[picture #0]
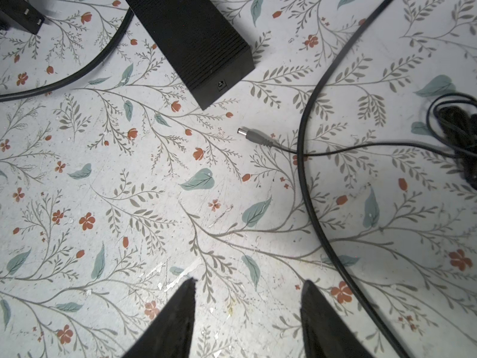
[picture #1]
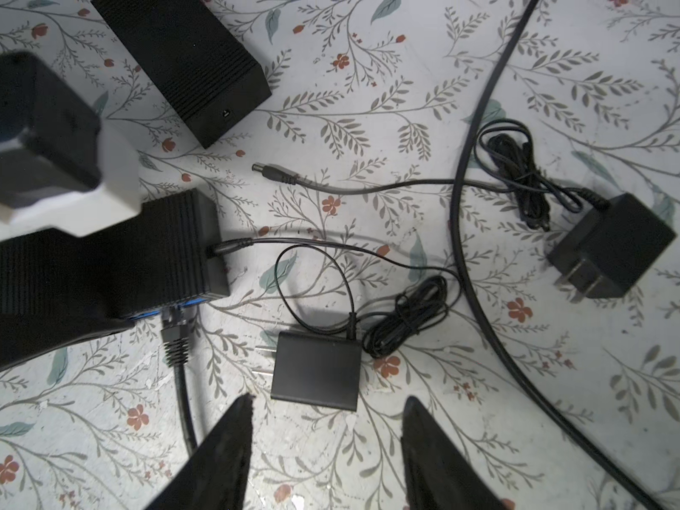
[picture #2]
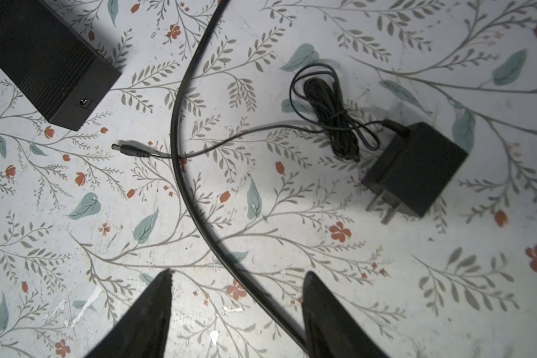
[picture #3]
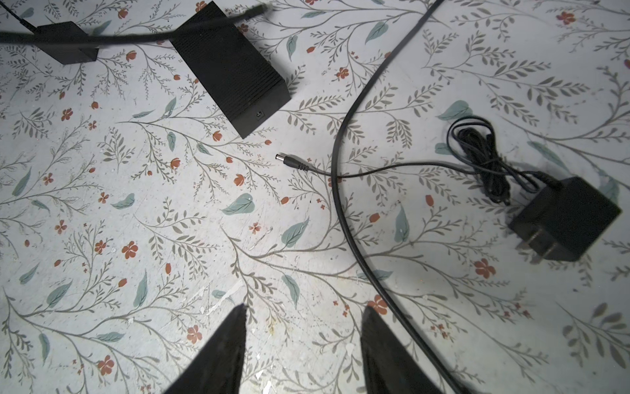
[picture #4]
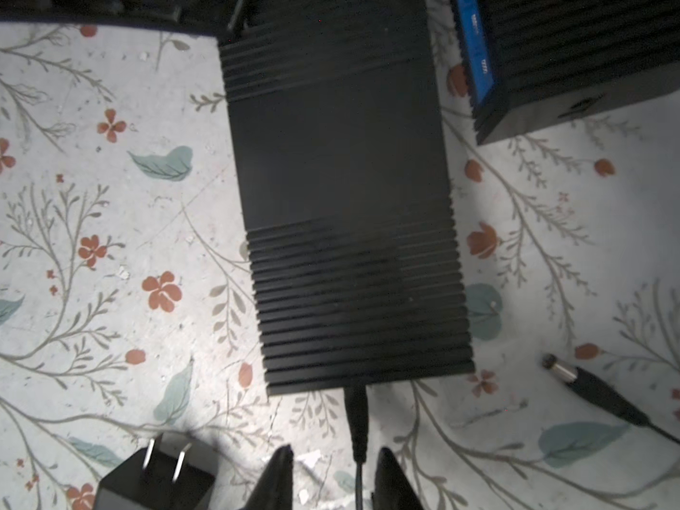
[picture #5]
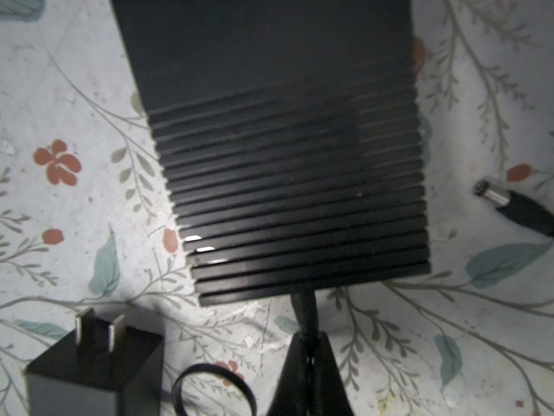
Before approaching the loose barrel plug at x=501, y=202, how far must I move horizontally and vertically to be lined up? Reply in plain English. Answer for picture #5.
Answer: 64 mm right and 53 mm up, then it's aligned.
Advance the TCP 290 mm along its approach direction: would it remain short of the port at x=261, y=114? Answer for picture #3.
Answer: no
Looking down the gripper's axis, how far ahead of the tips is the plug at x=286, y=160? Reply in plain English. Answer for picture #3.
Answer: It's 144 mm.
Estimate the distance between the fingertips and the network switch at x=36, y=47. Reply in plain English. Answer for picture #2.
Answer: It's 243 mm.
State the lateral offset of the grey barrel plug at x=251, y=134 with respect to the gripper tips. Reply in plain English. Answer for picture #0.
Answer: Looks like 5 mm right.
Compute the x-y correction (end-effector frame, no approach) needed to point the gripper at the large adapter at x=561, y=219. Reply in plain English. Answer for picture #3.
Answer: That's 186 mm right and 1 mm up.
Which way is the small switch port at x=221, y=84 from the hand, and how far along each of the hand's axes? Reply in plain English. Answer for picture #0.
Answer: I'd say 23 mm left, 73 mm up and 148 mm forward.
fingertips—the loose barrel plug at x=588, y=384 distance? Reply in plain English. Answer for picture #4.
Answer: approx 93 mm
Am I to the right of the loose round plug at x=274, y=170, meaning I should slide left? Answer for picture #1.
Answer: yes
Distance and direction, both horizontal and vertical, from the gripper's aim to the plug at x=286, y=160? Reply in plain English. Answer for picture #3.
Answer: 15 mm left and 17 mm up.
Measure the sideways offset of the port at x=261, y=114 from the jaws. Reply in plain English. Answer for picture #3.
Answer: For the port at x=261, y=114: 40 mm left.
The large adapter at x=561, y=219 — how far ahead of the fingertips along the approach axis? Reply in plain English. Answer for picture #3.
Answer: Looks like 69 mm.
